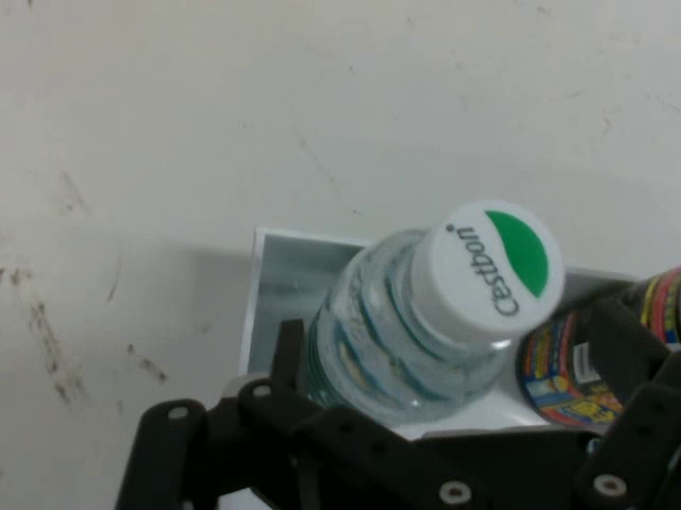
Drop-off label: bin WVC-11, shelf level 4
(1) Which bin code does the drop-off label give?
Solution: Bin WVC-11
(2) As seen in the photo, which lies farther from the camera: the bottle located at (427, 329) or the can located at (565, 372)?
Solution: the can
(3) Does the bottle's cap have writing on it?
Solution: Yes, it says Cestbon.
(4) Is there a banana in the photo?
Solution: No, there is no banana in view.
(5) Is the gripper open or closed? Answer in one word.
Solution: Open
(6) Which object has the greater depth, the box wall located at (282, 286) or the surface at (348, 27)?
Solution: the surface at (348, 27)
